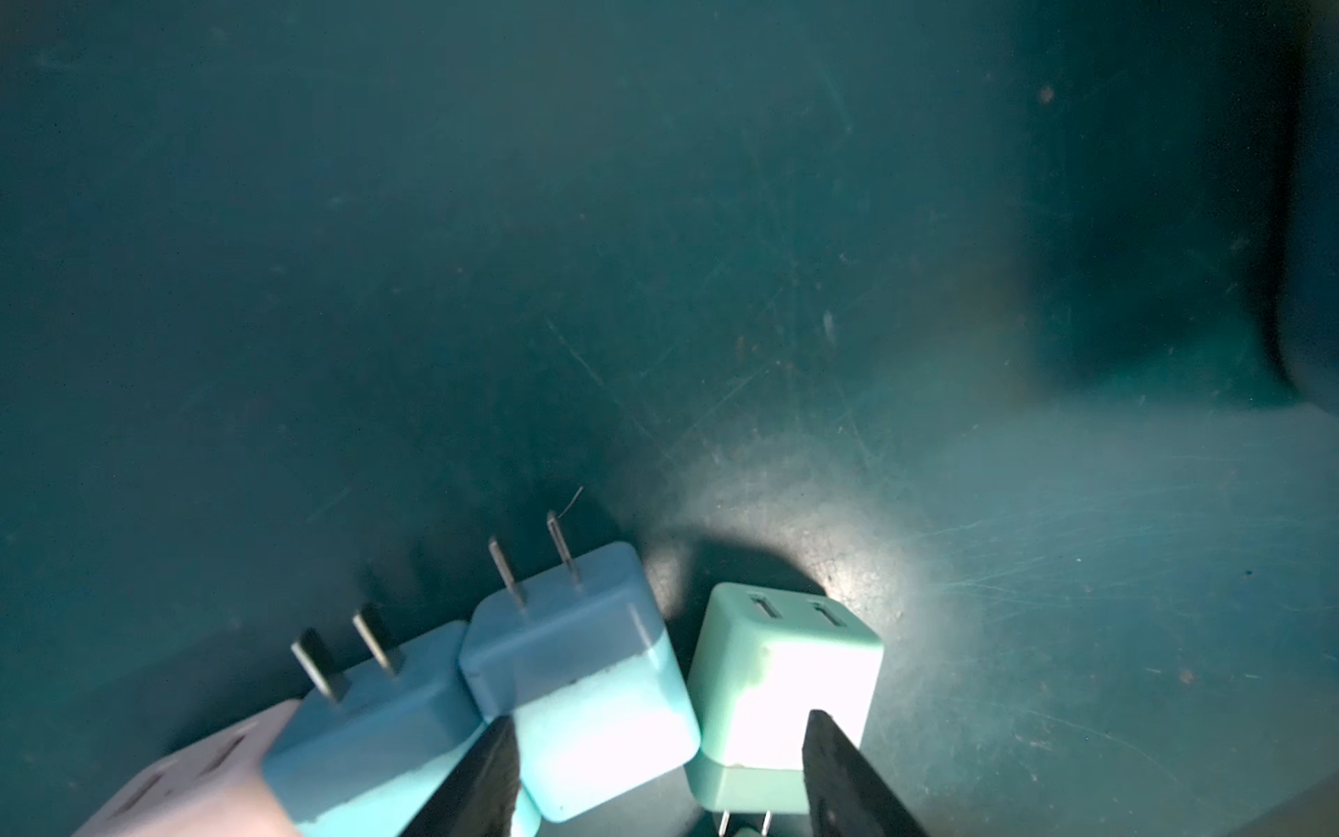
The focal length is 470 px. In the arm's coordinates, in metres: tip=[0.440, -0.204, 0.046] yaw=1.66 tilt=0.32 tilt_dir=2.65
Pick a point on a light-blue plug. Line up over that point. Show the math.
Light-blue plug: pixel (579, 674)
Spot straight below the gripper: (658, 696)
Gap right in the image ~ -0.016 m
Gap up in the image ~ 0.007 m
Image right, in the arm's axes = (cos(yaw), sin(yaw)) = (cos(1.66), sin(1.66)) = (-0.089, 0.996)
Image up, in the arm's axes = (-sin(yaw), cos(yaw)) = (-0.996, -0.089)
Move = gap right * image right + gap up * image up = -0.016 * (-0.089, 0.996) + 0.007 * (-0.996, -0.089) = (-0.006, -0.017) m
Target = tip + move = (0.440, -0.204) + (-0.006, -0.017) = (0.434, -0.221) m
Length of the move = sqrt((-0.006)**2 + (-0.017)**2) = 0.018 m
Lined up before moving (within 0.02 m)? 0.018 < 0.02, so yes
